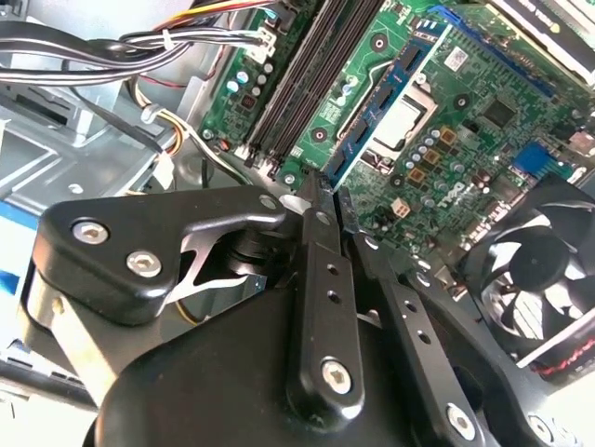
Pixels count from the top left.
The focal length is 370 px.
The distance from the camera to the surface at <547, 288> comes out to 8.2 inches.
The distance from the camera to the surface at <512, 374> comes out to 3.5 inches.
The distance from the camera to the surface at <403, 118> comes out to 10.5 inches.
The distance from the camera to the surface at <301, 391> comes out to 2.4 inches.
